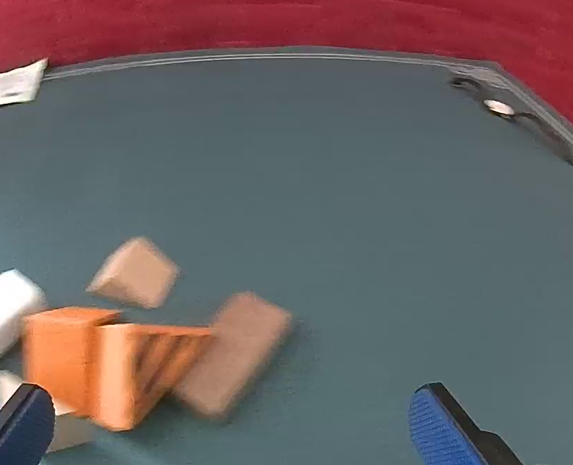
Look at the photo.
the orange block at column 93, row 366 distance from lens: 15.3 centimeters.
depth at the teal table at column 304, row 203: 28.3 centimeters.
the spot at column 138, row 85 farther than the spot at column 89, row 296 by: 20.9 centimeters.
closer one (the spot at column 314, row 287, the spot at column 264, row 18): The spot at column 314, row 287.
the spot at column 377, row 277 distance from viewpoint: 23.6 centimeters.
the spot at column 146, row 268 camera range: 21.6 centimeters.
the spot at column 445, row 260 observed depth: 25.1 centimeters.
